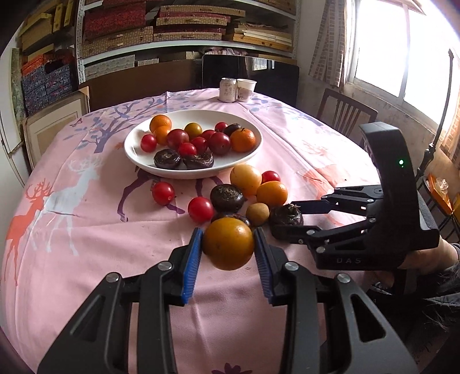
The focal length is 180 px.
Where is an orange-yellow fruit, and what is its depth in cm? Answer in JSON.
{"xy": [228, 243], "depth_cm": 10.3}
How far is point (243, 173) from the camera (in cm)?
22.8
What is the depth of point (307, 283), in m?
0.06
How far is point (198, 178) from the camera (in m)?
0.27
